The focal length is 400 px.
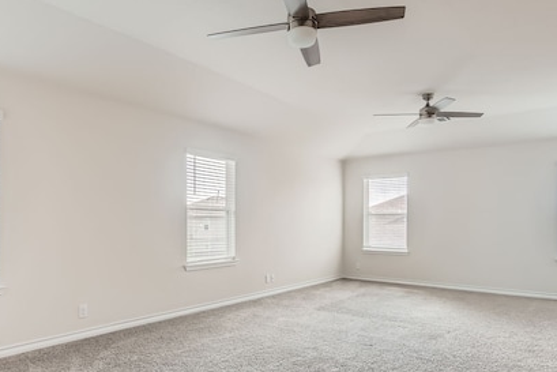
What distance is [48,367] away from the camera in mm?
3119

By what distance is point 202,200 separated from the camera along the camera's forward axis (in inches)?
209

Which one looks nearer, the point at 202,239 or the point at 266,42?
the point at 266,42

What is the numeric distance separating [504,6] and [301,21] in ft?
4.96

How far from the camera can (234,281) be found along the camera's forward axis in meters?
5.64

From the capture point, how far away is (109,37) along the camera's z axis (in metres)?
3.46

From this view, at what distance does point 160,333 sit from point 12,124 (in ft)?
7.90

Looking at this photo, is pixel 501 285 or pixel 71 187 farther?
pixel 501 285

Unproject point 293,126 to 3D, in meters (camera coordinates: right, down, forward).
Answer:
(0.22, -0.87, 6.08)

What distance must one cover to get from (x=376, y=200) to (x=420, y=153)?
1190 millimetres

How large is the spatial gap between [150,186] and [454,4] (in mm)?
3434

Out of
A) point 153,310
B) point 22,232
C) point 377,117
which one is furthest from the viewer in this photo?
point 377,117

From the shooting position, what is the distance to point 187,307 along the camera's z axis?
494 cm

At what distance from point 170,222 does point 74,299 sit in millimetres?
1372

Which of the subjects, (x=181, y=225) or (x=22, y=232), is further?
(x=181, y=225)

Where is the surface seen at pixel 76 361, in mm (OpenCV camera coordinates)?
(-1696, 1480, 3248)

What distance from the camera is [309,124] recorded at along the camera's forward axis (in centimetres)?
619

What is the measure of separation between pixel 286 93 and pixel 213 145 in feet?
4.01

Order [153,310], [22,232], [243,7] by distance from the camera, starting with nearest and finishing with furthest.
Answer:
1. [243,7]
2. [22,232]
3. [153,310]

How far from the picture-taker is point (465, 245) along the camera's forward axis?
267 inches

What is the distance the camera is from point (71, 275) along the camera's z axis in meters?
3.87

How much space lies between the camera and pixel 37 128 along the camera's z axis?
3734mm

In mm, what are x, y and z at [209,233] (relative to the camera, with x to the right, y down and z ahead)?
(-937, 654, 5374)
